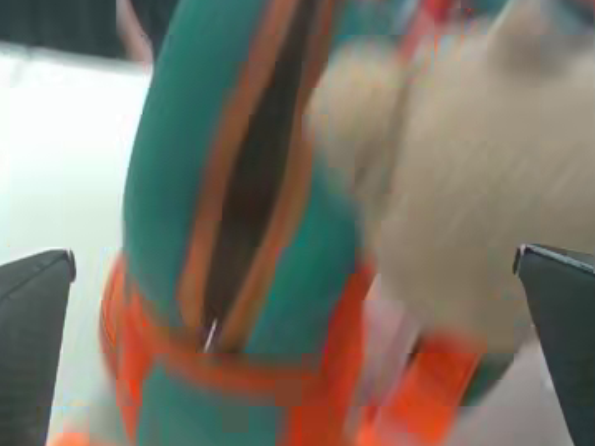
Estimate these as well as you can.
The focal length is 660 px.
Tell me the distance from the camera to the surface at <22, 402>.

7.4 centimeters

what is distance between the surface at <22, 402> and the surface at <244, 130>

10.6 centimeters

camera distance: the surface at <360, 193> less than the surface at <587, 272>? (Y/N)

N

